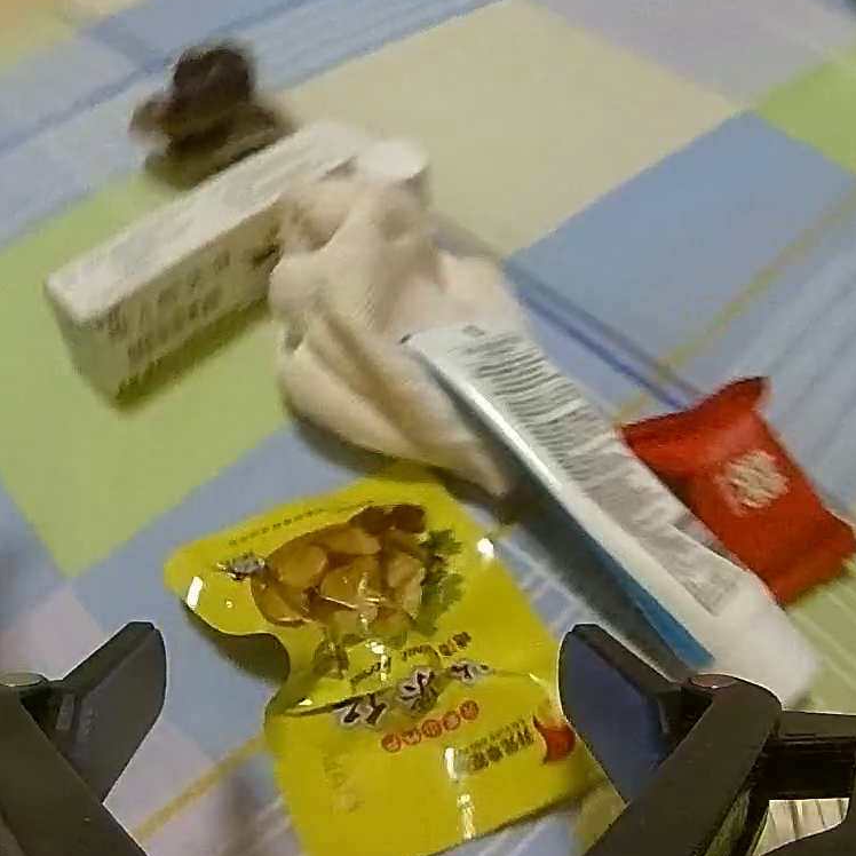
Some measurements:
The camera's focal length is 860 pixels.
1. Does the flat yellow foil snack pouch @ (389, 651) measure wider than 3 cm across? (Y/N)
Y
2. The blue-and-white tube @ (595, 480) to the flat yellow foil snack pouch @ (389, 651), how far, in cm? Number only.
6.8
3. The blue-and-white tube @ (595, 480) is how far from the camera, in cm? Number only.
21.4
